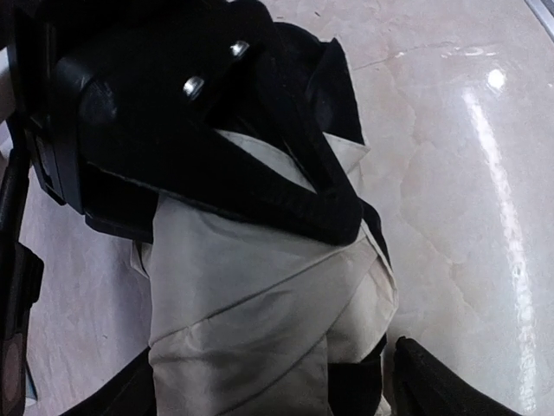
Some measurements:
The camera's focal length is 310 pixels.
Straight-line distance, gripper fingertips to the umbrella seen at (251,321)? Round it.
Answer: 1 inch
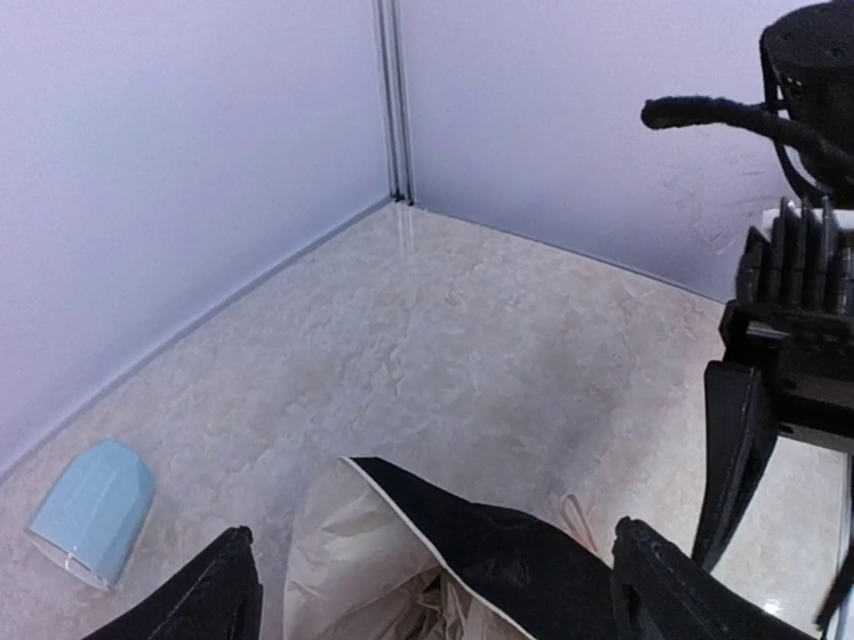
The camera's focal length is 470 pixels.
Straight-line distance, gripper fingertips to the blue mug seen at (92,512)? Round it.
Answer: 12 inches
